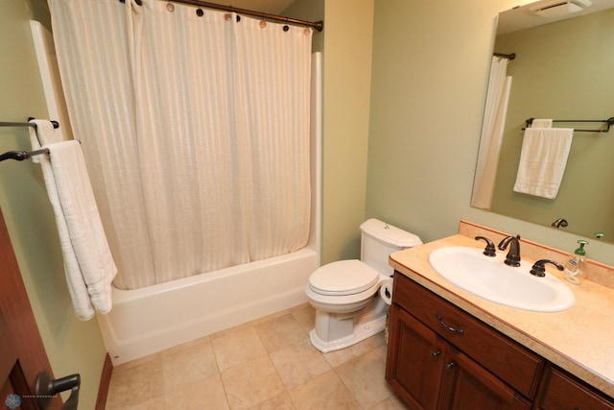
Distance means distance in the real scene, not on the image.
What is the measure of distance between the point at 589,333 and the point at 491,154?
0.89m

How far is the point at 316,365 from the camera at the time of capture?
5.71ft

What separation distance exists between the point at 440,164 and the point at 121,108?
1.88 metres

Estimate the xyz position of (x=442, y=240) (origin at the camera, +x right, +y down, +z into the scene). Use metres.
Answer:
(0.75, 0.20, 1.54)

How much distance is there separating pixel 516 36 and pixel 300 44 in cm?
124

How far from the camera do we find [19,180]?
3.26 feet

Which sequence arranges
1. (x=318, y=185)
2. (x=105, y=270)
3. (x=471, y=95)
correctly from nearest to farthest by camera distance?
(x=105, y=270), (x=471, y=95), (x=318, y=185)

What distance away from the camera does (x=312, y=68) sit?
2.01 metres

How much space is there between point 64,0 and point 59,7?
4 centimetres

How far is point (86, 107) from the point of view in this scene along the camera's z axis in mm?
1464

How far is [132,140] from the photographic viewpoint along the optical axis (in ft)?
5.24

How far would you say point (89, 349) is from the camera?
56.2 inches

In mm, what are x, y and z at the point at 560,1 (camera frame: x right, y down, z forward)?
(1038, -832, 1131)

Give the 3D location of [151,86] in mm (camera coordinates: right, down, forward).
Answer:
(-892, -675, 1582)

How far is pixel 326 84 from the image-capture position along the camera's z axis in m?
1.97

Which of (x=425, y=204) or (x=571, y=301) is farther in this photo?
(x=425, y=204)

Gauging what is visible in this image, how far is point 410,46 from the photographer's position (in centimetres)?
177

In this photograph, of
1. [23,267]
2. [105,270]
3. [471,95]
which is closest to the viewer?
[23,267]

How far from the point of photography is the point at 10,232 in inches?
35.0

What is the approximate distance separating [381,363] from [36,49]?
2507mm

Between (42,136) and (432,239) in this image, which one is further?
(432,239)

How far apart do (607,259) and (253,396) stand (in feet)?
5.84
